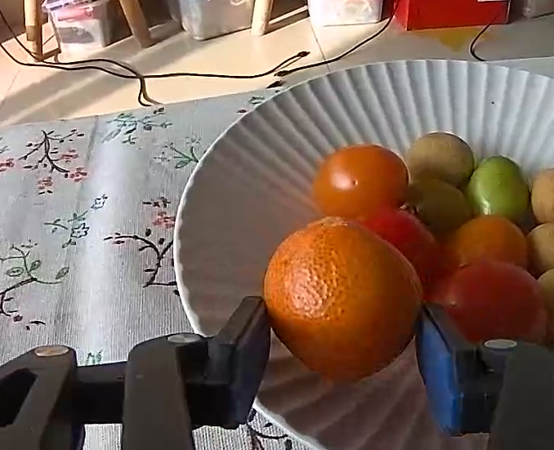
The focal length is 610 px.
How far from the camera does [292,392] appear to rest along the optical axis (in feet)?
0.514

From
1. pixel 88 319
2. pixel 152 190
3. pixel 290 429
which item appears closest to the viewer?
pixel 290 429

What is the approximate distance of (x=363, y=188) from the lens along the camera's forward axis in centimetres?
21.0

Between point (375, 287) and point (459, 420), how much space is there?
0.044 metres

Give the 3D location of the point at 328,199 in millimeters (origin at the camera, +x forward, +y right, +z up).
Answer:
(216, 18, 9)

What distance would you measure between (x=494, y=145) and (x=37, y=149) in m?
0.230

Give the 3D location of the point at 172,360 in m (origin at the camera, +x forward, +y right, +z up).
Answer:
(0.099, -0.018, -0.023)

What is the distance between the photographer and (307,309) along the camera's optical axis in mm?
138

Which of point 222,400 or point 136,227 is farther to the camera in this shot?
point 136,227

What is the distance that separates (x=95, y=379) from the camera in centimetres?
9.9

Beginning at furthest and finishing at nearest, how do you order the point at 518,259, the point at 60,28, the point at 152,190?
the point at 60,28 → the point at 152,190 → the point at 518,259

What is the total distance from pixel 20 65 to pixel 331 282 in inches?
43.54

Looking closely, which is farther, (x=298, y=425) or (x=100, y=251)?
(x=100, y=251)

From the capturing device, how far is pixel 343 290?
0.136 metres

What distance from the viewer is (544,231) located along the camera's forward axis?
8.02 inches

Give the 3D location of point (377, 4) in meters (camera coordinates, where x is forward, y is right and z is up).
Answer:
(1.098, 0.188, 0.420)

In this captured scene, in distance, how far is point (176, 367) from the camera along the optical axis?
0.317 feet

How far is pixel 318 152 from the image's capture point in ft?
0.810

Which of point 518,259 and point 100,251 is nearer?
point 518,259

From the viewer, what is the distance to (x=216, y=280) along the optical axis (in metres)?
0.188

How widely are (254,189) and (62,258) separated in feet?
0.294

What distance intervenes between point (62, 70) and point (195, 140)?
86.5 cm

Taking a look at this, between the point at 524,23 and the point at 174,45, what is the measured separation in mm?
701
